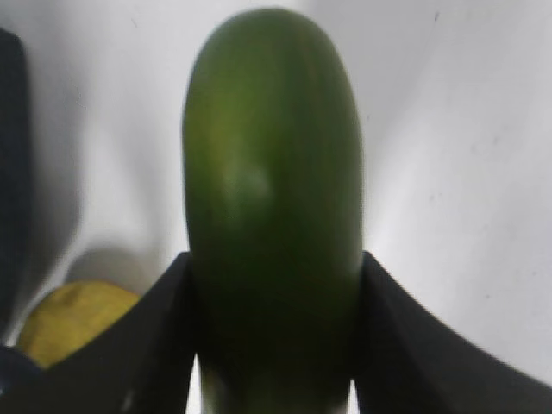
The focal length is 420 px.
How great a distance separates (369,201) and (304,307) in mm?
118

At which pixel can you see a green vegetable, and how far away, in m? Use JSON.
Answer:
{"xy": [272, 199], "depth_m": 0.082}

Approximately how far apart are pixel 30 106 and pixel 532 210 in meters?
0.238

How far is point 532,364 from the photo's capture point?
212 mm

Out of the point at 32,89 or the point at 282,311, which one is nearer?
the point at 282,311

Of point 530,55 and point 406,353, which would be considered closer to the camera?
point 406,353

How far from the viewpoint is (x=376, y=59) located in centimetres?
18.1

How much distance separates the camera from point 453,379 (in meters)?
0.064

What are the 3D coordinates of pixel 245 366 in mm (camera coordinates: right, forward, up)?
(-7, 95, -39)

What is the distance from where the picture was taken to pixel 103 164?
0.684 feet

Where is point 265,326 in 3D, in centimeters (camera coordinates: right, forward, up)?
(-0.3, 9.0, -2.9)

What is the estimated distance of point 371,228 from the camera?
0.667 feet

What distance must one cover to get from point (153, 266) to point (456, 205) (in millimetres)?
153

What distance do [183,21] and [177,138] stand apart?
0.169ft

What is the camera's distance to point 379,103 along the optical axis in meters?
0.187

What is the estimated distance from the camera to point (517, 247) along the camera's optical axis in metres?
0.198

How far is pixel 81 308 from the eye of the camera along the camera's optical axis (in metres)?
0.187

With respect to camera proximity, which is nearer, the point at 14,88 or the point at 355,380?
the point at 355,380
